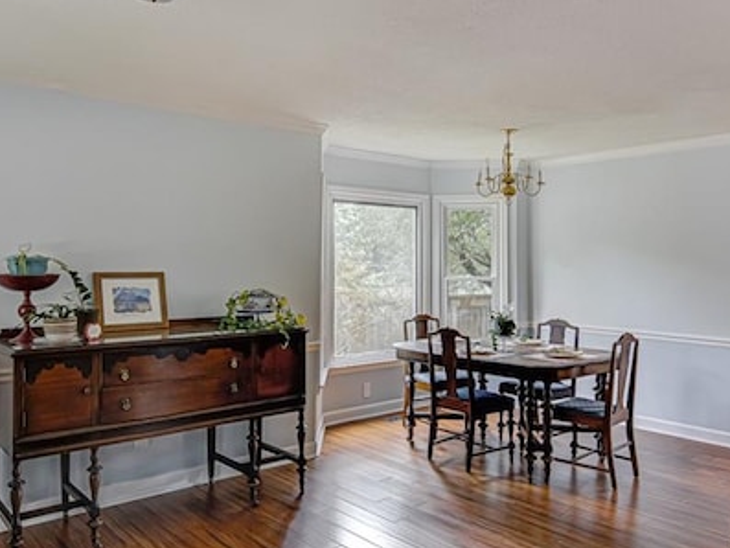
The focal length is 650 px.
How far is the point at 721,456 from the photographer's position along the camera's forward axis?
15.9ft

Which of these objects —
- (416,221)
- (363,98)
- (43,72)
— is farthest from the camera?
(416,221)

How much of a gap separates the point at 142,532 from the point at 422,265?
377cm

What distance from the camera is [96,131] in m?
3.61

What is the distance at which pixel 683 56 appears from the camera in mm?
3119

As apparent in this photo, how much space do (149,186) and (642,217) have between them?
4.12 meters

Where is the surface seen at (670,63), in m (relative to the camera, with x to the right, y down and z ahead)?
(1.47, -1.02, 3.23)

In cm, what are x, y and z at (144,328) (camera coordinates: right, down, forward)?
(-129, 32, 369)

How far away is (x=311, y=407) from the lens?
475cm

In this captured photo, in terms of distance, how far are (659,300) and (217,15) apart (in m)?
4.51

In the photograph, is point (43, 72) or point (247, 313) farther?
point (247, 313)

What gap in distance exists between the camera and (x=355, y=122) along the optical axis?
456 centimetres

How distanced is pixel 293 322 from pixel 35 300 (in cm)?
148

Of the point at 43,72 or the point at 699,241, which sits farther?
the point at 699,241

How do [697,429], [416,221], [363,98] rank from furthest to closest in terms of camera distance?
[416,221] > [697,429] > [363,98]

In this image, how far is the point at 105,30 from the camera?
2.70 m

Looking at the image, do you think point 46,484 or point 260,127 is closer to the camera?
point 46,484

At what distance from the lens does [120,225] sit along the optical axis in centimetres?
371

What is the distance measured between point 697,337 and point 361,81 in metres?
3.61

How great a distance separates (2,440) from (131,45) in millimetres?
2002

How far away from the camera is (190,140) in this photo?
158 inches

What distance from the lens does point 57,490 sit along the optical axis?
350 centimetres

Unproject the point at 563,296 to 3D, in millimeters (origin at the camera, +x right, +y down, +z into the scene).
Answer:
(1886, 221, 6308)
